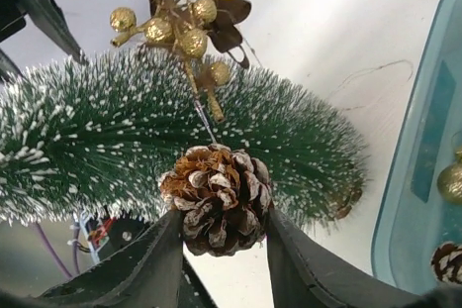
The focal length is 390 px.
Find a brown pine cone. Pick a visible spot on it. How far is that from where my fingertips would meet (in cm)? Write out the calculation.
Where the fingertips would meet: at (224, 215), depth ≈ 14.9 cm
Brown pine cone: at (217, 199), depth ≈ 14.2 cm
Forward = object depth − fingertip depth = 14.2 − 14.9 = -0.7 cm
Right of the fingertips ≈ -0.3 cm
Down from the fingertips ≈ -0.7 cm
Straight-line distance = √(forward² + right² + down²) = √((-0.7)² + (-0.3)² + (-0.7)²) = 1.0 cm
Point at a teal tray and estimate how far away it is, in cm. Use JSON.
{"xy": [420, 159], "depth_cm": 33.6}
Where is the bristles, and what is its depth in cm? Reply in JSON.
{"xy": [105, 141], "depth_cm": 18.8}
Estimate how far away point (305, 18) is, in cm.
55.0
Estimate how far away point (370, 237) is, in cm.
39.5
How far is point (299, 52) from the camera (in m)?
0.534
